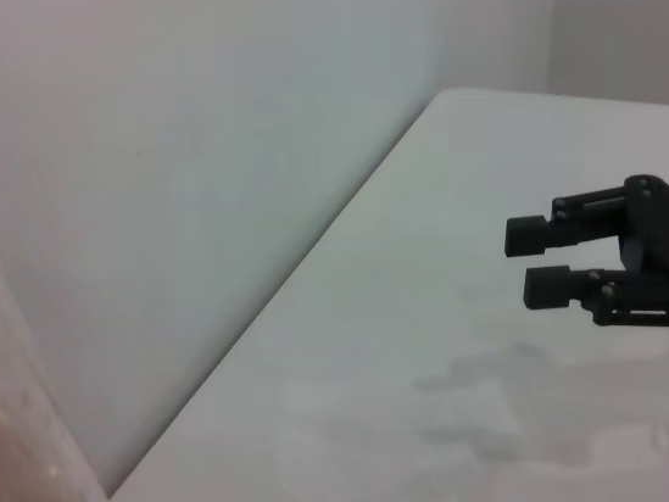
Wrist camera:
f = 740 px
Q: Based on this photo, what's the distance between the point at (402,199) and the point at (110,403)? In meters, please. Roughly is fine.
A: around 0.30 meters
Q: distance from camera to the point at (363,207)? In meters, please. Roughly is fine.
A: around 0.60 meters
Q: Which has the larger depth value, the point at (72,236) or the point at (402,199)?
A: the point at (402,199)
Q: Say whether the point at (509,82) sits closer to the lens than the point at (110,403) does. (Y/N)
A: N
Q: How far does the camera sit from the point at (624,351)? In meters, please. Roughly is fine.
A: around 0.46 meters
